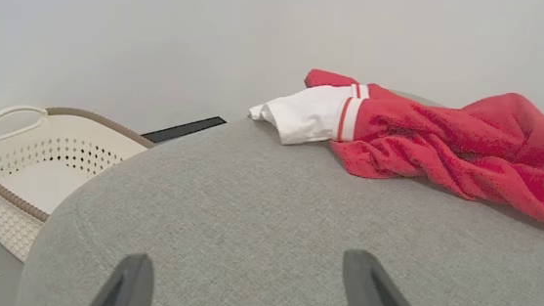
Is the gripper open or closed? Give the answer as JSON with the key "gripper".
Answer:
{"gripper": "open"}
Out of the garment seen at (460,146) and the basket seen at (41,160), which one is the farther away?
Answer:
the basket
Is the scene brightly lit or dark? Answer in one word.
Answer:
Bright
Give me the depth of the point at (410,37).
Answer:
roughly 87.0 cm
How much distance separates the camera from the point at (422,290)?
Answer:
roughly 30.0 cm
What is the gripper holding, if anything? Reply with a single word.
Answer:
Nothing
